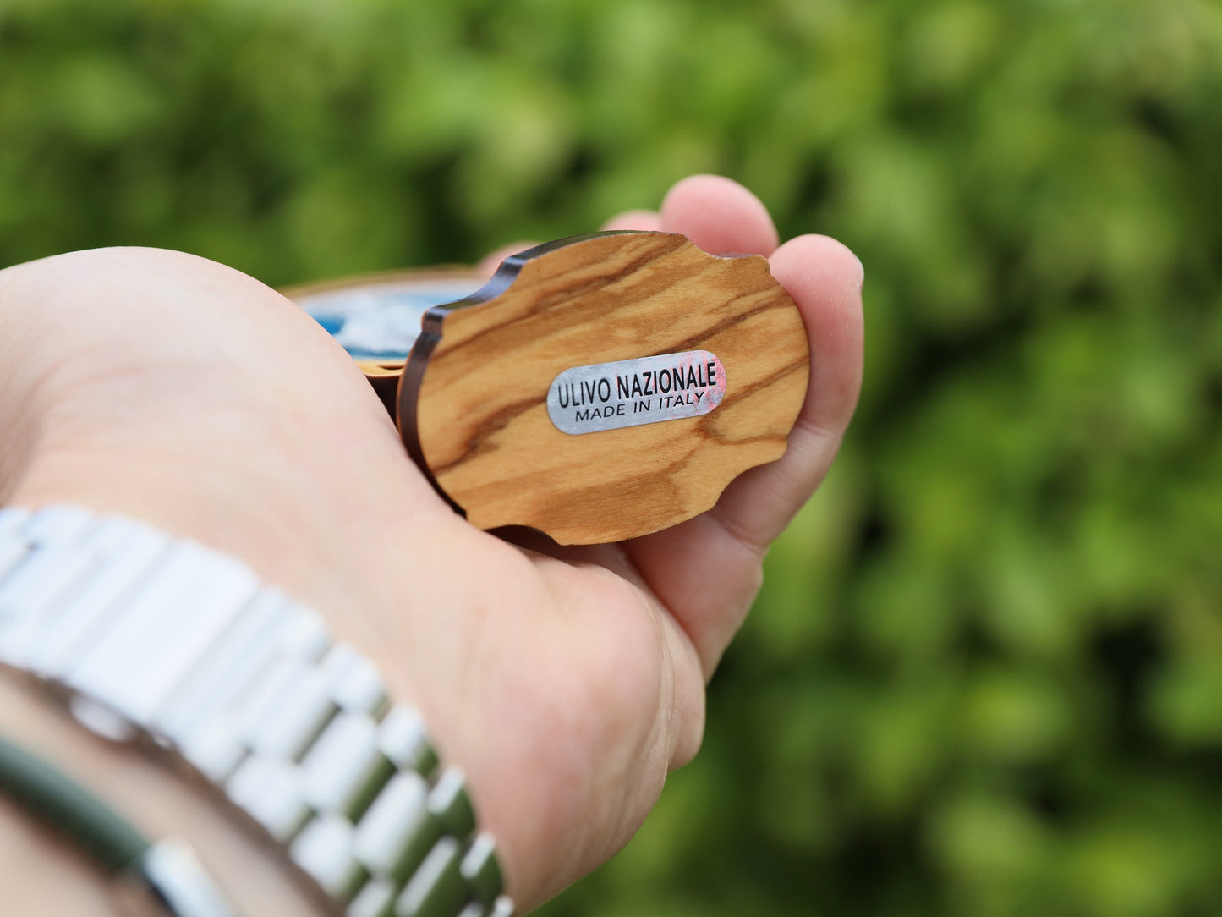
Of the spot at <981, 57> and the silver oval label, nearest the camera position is the silver oval label.
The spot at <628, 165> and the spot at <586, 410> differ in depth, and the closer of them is the spot at <586, 410>.
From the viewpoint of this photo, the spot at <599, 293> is 218 millimeters away.
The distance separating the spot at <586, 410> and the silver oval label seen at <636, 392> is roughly 9 millimeters.
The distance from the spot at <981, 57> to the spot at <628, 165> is 70 millimeters.
